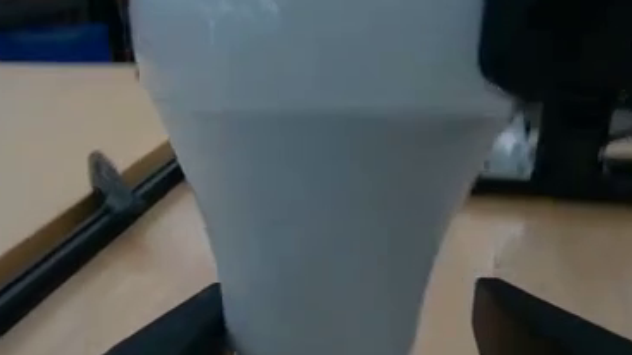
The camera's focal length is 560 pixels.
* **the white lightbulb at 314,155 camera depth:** 0.071 metres
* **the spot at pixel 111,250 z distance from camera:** 0.424 metres
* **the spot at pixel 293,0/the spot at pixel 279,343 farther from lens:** the spot at pixel 279,343
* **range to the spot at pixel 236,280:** 0.087 metres
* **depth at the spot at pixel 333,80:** 0.066 metres
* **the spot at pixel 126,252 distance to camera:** 0.421 metres
